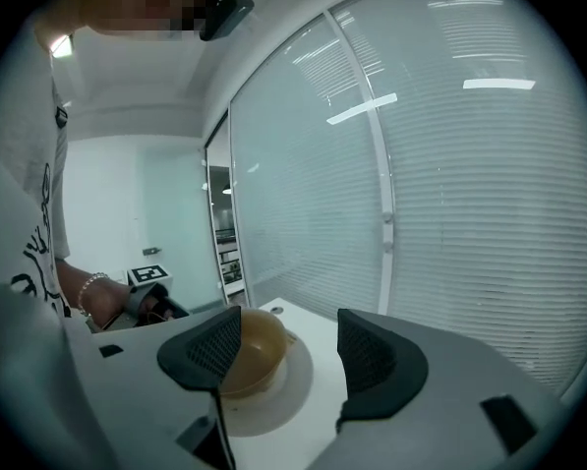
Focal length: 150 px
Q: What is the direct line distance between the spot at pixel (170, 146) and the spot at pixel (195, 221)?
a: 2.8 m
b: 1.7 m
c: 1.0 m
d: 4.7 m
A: c: 1.0 m
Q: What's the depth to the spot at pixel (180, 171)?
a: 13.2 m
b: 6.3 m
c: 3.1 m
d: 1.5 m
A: d: 1.5 m
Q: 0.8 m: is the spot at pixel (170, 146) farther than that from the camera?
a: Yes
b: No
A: a: Yes
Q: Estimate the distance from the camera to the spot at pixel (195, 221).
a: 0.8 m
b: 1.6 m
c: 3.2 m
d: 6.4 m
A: b: 1.6 m
